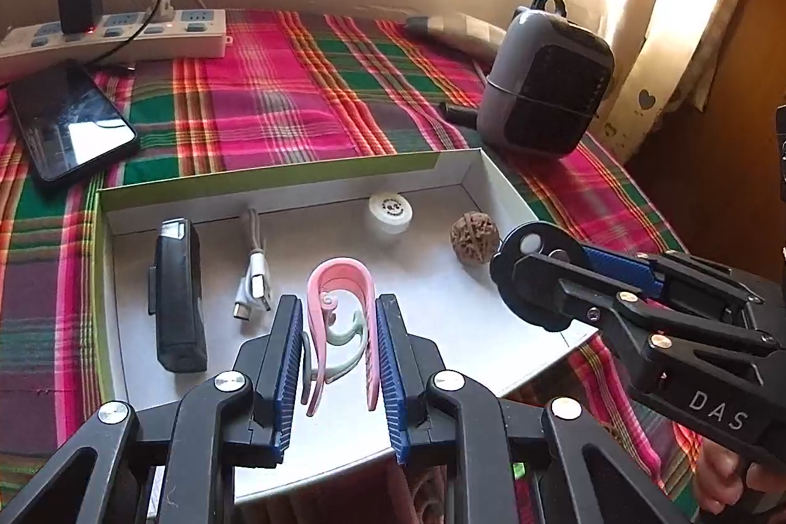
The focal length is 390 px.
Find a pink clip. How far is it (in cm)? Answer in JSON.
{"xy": [342, 273], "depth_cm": 12.5}
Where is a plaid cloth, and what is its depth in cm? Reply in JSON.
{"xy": [10, 253], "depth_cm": 16.0}
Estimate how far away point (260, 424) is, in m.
0.072
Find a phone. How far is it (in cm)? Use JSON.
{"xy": [73, 133], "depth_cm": 22.0}
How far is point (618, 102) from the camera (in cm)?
73.1
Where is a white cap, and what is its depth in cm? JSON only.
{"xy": [391, 213], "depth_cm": 21.7}
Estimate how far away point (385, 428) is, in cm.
15.2
